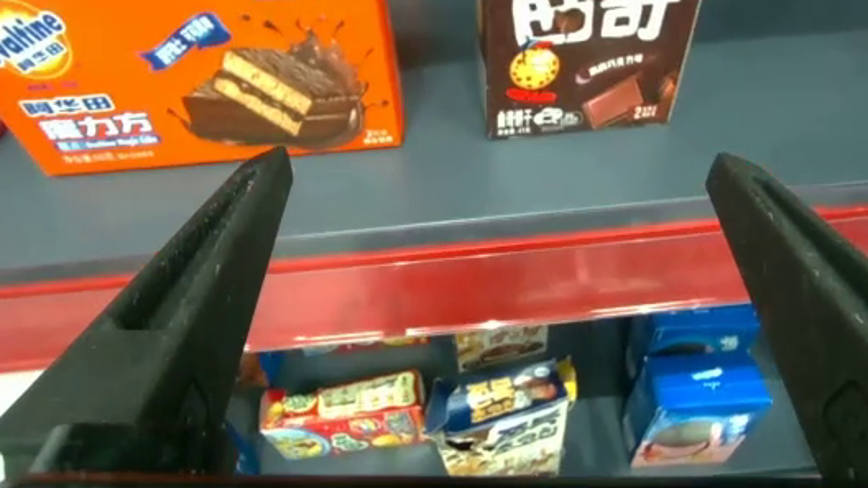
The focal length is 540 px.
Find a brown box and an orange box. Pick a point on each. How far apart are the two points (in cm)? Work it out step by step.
Brown box: pixel (599, 4), depth ≈ 21.7 cm
Orange box: pixel (178, 45), depth ≈ 22.0 cm
Offset in the image plane ≈ 17.4 cm
Depth offset = 22.0 - 21.7 = 0.3 cm
Distance = sqrt(offset in the image plane^2 + depth offset^2) = sqrt(17.4^2 + 0.3^2) = 17.4 cm
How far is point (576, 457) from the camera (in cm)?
56.5
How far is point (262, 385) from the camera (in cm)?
59.9
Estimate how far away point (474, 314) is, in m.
0.236
